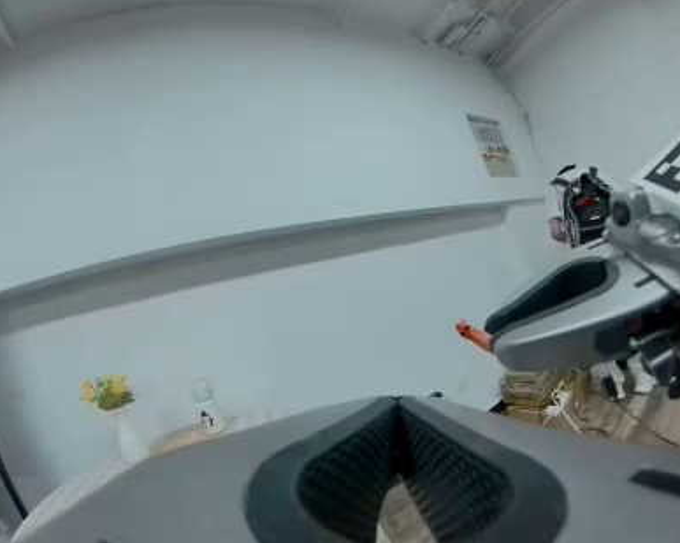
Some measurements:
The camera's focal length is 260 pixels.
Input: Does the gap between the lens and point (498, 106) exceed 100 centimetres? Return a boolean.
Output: true
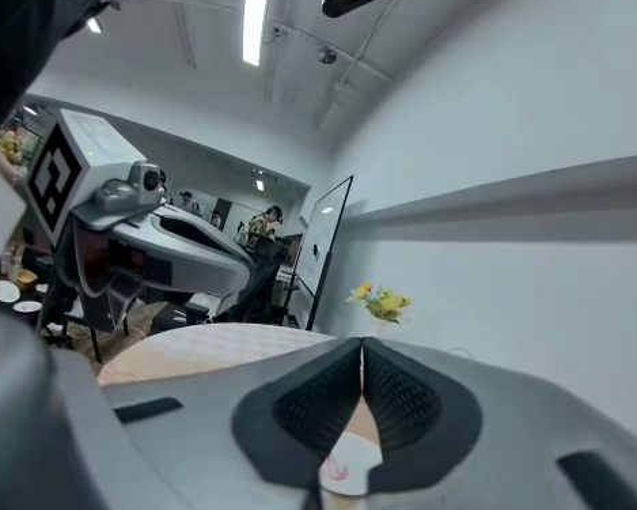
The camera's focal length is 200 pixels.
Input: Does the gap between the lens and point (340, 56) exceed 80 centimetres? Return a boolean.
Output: true
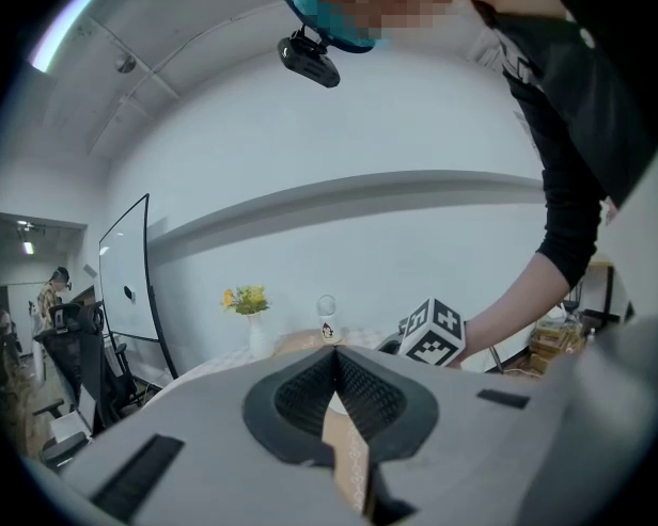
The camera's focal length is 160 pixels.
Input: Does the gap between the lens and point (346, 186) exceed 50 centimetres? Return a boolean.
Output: true
